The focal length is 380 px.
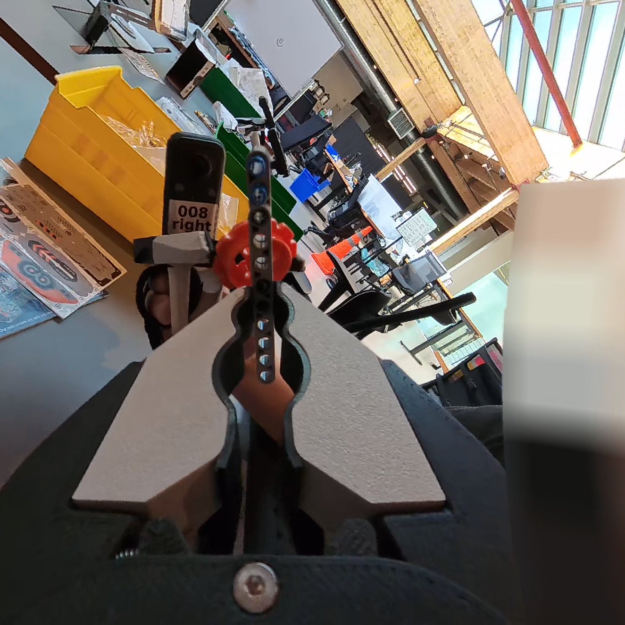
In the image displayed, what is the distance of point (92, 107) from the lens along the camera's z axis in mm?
517

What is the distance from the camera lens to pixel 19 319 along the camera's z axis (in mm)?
280

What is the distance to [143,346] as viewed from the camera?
381 millimetres

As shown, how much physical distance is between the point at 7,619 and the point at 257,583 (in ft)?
0.11

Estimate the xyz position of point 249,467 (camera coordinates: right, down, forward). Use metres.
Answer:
(-0.071, 0.168, 0.403)

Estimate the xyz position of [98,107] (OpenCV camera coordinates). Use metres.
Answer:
(-0.318, -0.303, 0.534)

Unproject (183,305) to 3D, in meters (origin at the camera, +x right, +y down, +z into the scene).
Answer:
(-0.072, -0.004, 0.203)

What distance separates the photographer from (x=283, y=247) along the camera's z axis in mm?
170

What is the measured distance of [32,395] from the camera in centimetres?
25.6

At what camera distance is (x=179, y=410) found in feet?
0.26

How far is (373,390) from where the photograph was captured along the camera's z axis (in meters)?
0.09

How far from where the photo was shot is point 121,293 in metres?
0.40

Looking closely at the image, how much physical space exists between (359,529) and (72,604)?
0.04 metres

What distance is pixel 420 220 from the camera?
403.8cm
